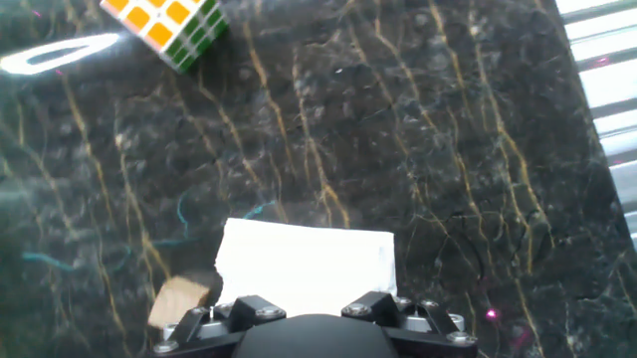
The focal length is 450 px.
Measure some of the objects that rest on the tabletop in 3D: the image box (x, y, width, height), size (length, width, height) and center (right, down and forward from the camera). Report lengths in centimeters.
brown cardboard piece: [148, 276, 63, 53], [3.4, 3.1, 3.0], [-10.1, 9.2, 33.7] cm

